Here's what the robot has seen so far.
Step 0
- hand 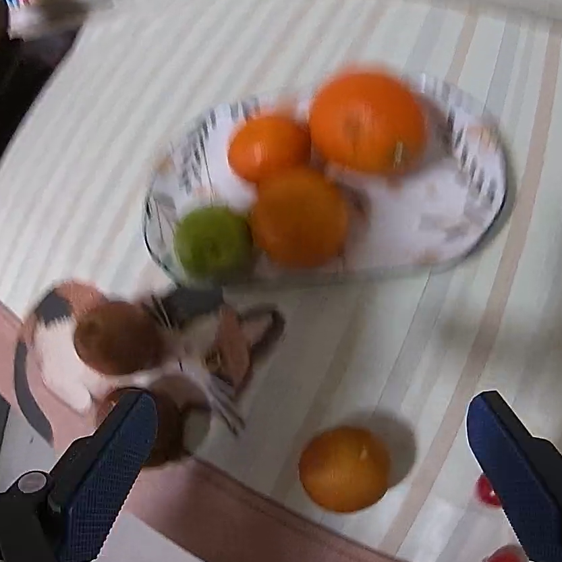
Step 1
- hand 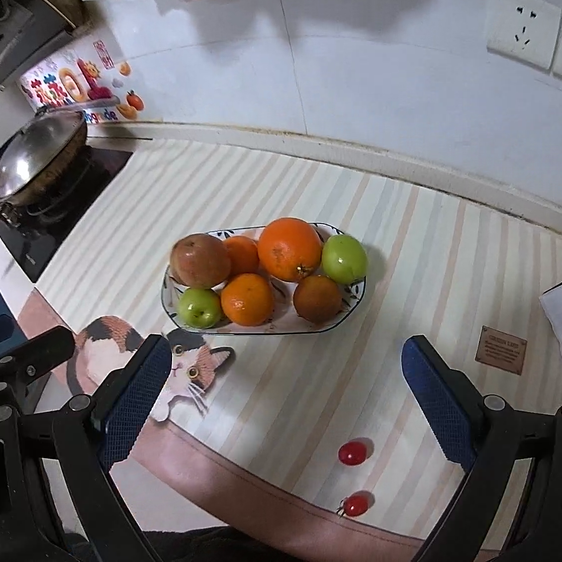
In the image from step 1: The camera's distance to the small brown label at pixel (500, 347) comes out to 30.6 cm.
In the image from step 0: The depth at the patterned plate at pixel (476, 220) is 25.7 cm.
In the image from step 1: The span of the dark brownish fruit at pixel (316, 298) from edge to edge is 5.4 cm.
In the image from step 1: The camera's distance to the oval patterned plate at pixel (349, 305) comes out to 35.6 cm.
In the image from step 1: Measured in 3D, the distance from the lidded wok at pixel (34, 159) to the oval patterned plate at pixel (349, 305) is 69.2 cm.
